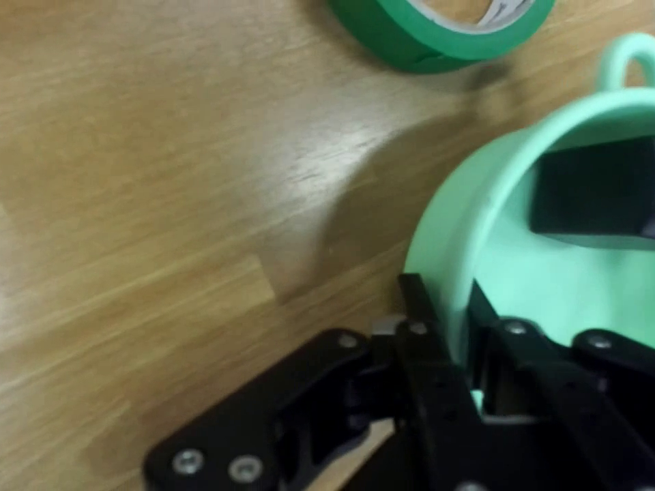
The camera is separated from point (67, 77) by 14.0 centimeters.
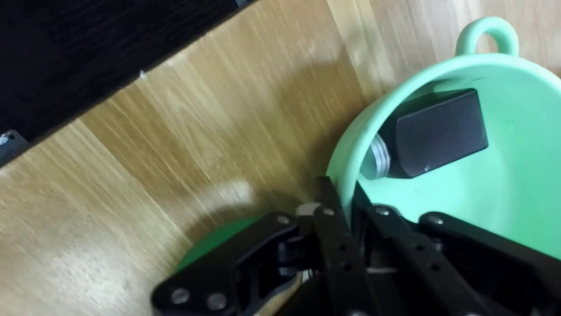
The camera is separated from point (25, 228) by 13.8 centimeters.
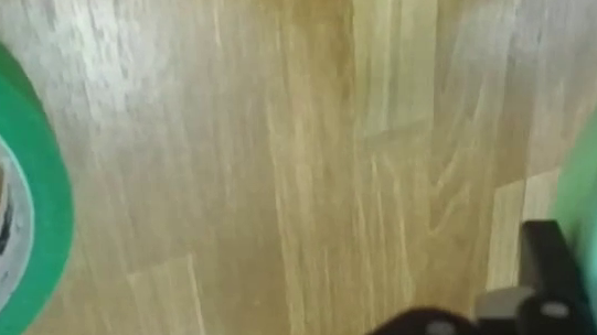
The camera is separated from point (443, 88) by 24.6 centimeters.
